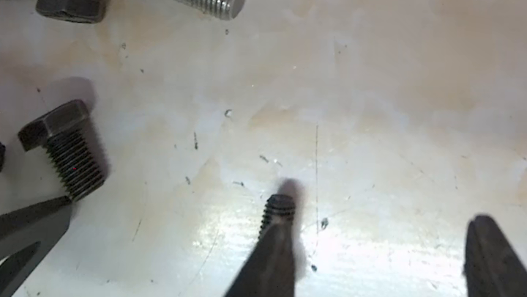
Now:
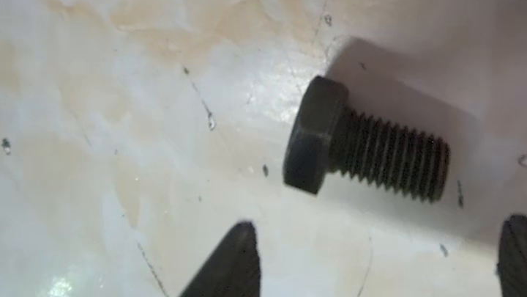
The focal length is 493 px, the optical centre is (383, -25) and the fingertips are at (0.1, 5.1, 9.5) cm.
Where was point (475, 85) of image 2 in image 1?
[200, 73]
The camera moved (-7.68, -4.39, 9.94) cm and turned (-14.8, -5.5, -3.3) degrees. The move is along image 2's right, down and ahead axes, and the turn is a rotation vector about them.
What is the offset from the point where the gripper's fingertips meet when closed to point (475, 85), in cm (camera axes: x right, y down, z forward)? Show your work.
Same point in image 1: (200, 73)
Lens distortion: small
Corrected for the turn = (200, 73) rotated by (14.8, 5.5, 3.3) degrees = (253, -66)
Disparity in x = 253 − 475 = -222 px
Pixels from centre = 253 − 383 = -130 px
Depth = (focal length × move right − pixels from centre × move ahead) / disparity = (493 × (-7.68) − (-130) × 9.94) / (-222) = (-3786.24 − (-1292.2)) / (-222) = -2494.04 / (-222) = 11.2 cm
Right of the camera = (x − centre x) × depth / focal length = (475 − 383) × 11.2 / 493 = 2.1 cm
Down from the camera = (y − centre y) × depth / focal length = (85 − (-25)) × 11.2 / 493 = 2.5 cm
Offset = (right, down, depth) − fingertips = (2.1, 2.5, 11.2) − (0.1, 5.1, 9.5) = (2.0, -2.6, 1.7) cm
Would closing now pinch that exact spot? no
